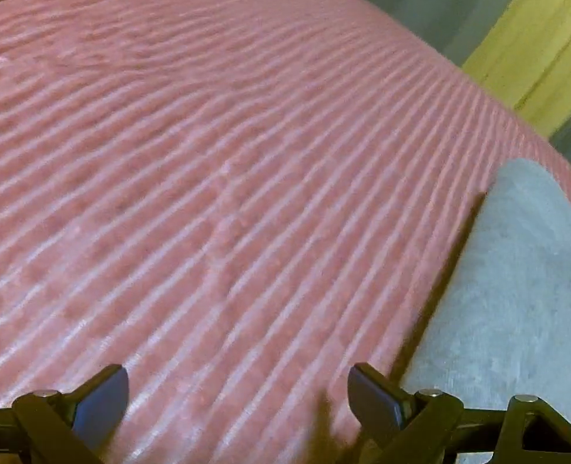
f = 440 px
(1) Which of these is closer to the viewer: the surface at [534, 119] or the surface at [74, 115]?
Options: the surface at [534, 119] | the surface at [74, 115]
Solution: the surface at [74, 115]
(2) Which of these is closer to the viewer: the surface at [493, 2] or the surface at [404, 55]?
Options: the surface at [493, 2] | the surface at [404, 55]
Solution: the surface at [404, 55]
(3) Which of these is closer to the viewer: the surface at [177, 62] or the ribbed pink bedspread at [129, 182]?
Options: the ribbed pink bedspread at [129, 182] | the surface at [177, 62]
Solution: the ribbed pink bedspread at [129, 182]
